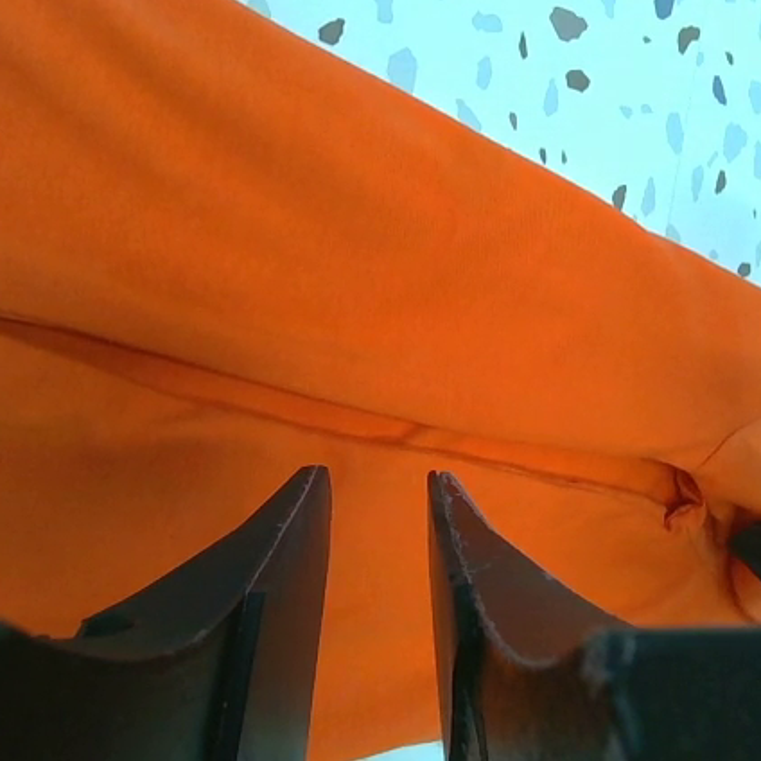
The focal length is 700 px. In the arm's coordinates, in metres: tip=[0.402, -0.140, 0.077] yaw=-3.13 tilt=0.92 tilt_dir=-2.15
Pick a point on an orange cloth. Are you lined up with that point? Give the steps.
Orange cloth: pixel (162, 262)
Spot straight below the gripper: (258, 435)
Error right in the image ≈ -0.024 m
Error up in the image ≈ 0.047 m
Image right, in the arm's axes = (cos(yaw), sin(yaw)) = (cos(-3.13), sin(-3.13)) = (-1.000, -0.012)
Image up, in the arm's axes = (-sin(yaw), cos(yaw)) = (0.012, -1.000)
Move = error right × image right + error up × image up = -0.024 × (-1.000, -0.012) + 0.047 × (0.012, -1.000) = (0.025, -0.047) m
New position = tip + move = (0.402, -0.140) + (0.025, -0.047) = (0.427, -0.187) m
Length of the move = √(0.025² + (-0.047)²) = 0.053 m
Lined up (within 0.02 m)? 0.053 ≥ 0.02, so no
